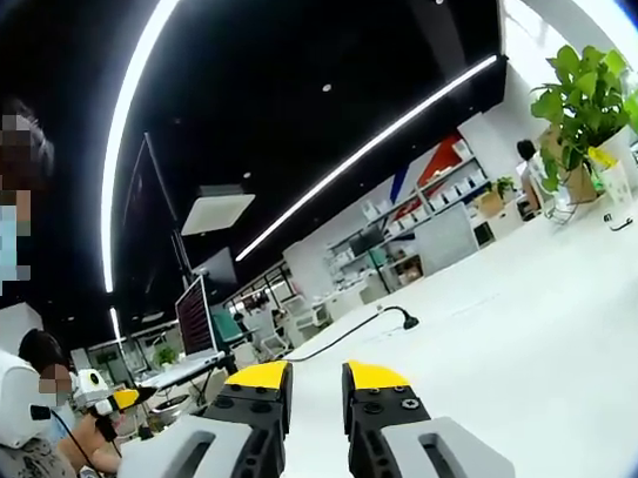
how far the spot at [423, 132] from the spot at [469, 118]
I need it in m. 1.23
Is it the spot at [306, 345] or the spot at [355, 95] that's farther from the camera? spot at [355, 95]
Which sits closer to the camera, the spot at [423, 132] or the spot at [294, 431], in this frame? spot at [294, 431]
